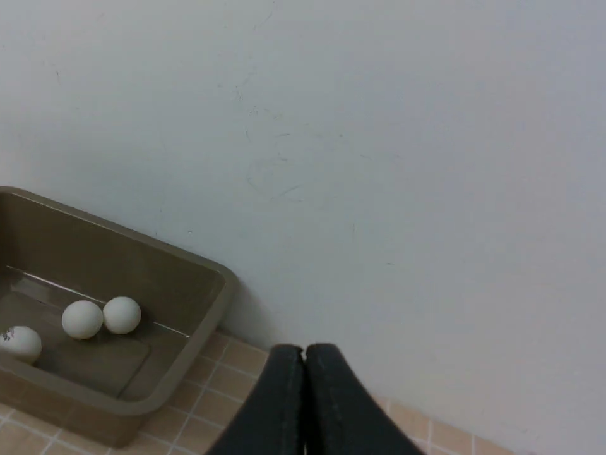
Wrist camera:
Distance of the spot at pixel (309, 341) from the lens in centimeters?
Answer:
65.3
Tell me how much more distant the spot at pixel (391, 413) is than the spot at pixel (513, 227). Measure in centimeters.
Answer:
11.3
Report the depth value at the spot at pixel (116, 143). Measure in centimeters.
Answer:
60.2
